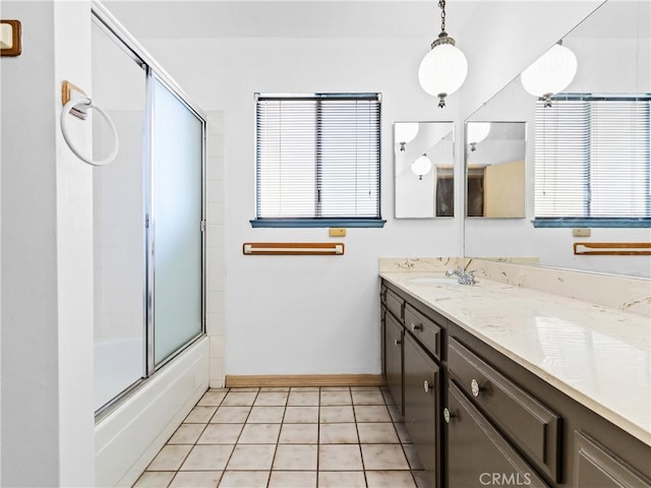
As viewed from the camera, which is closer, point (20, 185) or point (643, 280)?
point (20, 185)

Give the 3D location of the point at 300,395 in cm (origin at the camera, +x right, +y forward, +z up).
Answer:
(-17, 238, -106)

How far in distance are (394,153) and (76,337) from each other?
2.20m

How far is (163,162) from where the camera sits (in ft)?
6.31

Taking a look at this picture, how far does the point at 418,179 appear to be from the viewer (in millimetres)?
2523

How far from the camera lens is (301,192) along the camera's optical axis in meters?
2.58

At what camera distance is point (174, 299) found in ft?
6.75

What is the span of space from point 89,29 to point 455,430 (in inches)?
64.9

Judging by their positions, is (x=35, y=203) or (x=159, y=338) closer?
(x=35, y=203)

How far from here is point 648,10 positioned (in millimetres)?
1057

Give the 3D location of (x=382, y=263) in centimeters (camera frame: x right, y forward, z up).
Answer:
(43, 254, -15)

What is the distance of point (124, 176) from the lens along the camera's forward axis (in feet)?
7.39

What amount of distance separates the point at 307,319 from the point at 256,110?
161 cm

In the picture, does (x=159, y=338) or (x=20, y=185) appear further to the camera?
(x=159, y=338)

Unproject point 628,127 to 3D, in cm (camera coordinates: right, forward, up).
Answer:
(98, 111, 38)

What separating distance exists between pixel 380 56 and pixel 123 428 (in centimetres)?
272

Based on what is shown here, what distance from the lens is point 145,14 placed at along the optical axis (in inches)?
90.0

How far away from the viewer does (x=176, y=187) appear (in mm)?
2076

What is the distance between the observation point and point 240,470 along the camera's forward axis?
5.27 feet

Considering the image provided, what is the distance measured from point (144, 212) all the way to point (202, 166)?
0.81 m

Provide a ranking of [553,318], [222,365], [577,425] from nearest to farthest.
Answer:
[577,425]
[553,318]
[222,365]

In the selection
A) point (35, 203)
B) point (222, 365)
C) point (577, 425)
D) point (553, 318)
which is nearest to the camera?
point (577, 425)

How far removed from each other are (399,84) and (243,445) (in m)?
2.55
